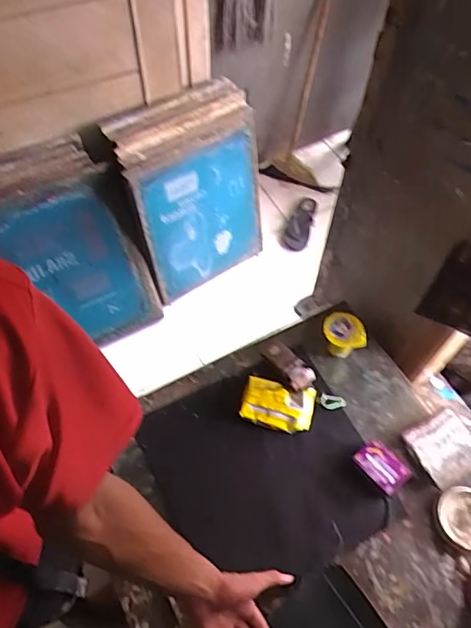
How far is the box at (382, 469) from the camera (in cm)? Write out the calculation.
Endpoints: (362, 446), (402, 486)
Real span ≈ 10.1 cm
Span in the image = √((402 − 362)² + (486 − 446)²) = 57 px
Focal length ≈ 500 px
Distance = focal length × real span / span in the image = 500 × 10.1 / 57 = 88.6 cm
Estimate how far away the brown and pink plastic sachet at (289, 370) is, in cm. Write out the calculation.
Endpoints: (272, 343), (309, 387)
Real span ≈ 11.3 cm
Span in the image = √((309 − 272)² + (387 − 343)²) = 57 px
Distance = focal length × real span / span in the image = 500 × 11.3 / 57 = 99.1 cm
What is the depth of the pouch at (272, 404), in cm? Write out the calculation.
Endpoints: (241, 398), (313, 413)
Real span ≈ 14.0 cm
Span in the image = √((313 − 241)² + (413 − 398)²) = 74 px
Distance = focal length × real span / span in the image = 500 × 14.0 / 74 = 94.6 cm
